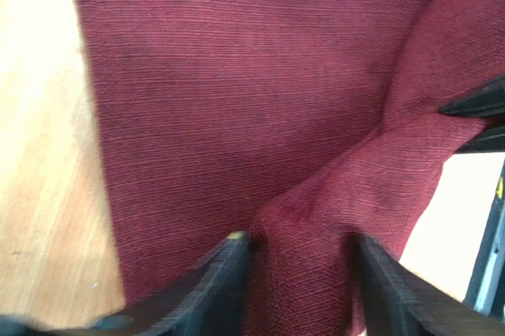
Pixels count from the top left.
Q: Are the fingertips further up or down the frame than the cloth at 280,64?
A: down
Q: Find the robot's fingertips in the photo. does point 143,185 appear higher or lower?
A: higher
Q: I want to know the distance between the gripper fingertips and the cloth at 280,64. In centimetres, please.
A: 6.9
